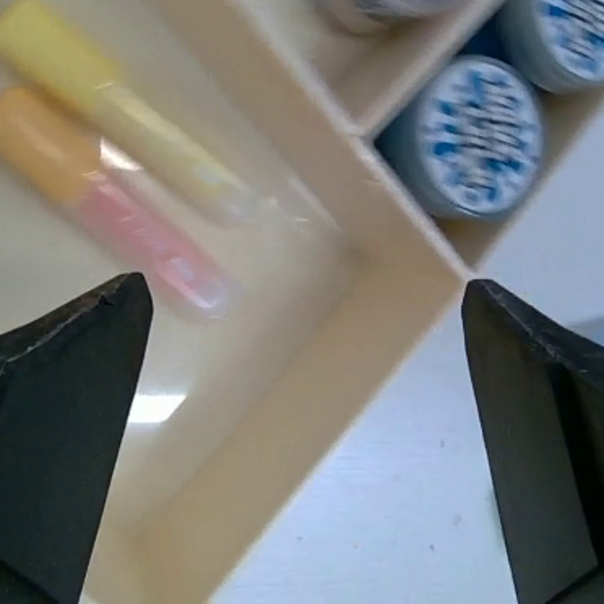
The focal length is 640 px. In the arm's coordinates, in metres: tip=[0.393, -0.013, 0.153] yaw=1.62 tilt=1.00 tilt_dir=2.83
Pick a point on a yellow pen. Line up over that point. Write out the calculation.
Yellow pen: at (31, 36)
Where the gripper would land: (166, 268)
Offset right in the picture ≈ -0.053 m
Offset up in the picture ≈ 0.084 m
Picture right, in the arm's axes = (cos(yaw), sin(yaw)) = (cos(1.62), sin(1.62)) = (-0.049, 0.999)
Picture up, in the arm's axes = (-sin(yaw), cos(yaw)) = (-0.999, -0.049)
Move = offset right · picture right + offset up · picture up = -0.053 · (-0.049, 0.999) + 0.084 · (-0.999, -0.049) = (-0.081, -0.057) m
Target = tip + move = (0.393, -0.013) + (-0.081, -0.057) = (0.312, -0.070) m
Length of the move = √((-0.081)² + (-0.057)²) = 0.099 m
Lined up to begin with (within 0.02 m)? 0.099 ≥ 0.02, so no
